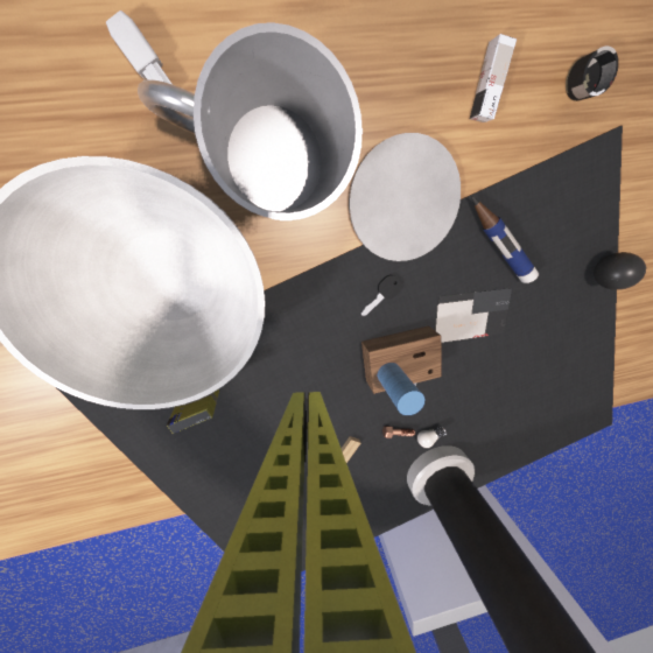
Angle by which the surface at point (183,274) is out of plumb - 90 degrees
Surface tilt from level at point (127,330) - 43 degrees
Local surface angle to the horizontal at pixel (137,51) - 0 degrees
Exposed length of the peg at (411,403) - 51 millimetres
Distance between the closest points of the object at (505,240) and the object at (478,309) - 12 millimetres
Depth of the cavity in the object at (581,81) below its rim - 13 millimetres
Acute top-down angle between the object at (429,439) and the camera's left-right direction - 25 degrees
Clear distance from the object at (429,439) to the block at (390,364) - 87 millimetres
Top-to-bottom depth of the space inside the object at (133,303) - 67 millimetres
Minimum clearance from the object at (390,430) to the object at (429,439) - 8 millimetres
